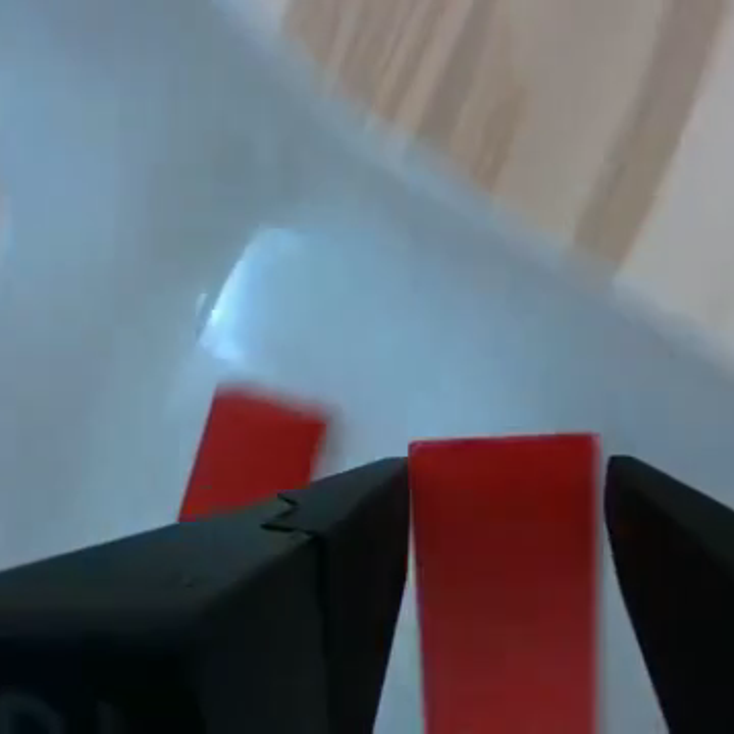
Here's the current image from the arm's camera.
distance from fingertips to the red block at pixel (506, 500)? about 12 mm
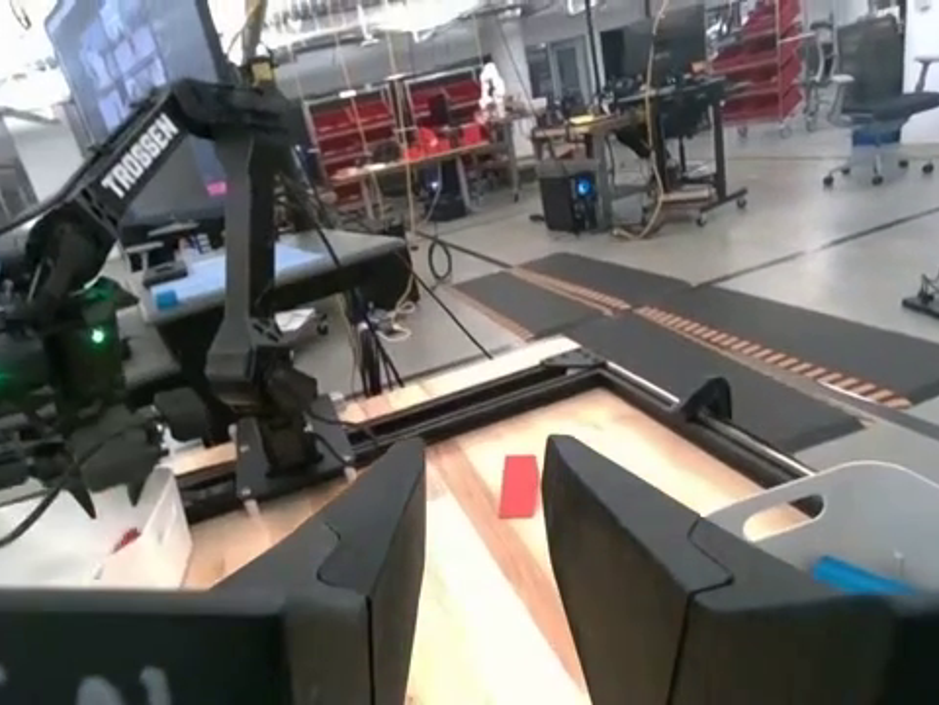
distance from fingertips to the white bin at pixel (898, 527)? about 407 mm
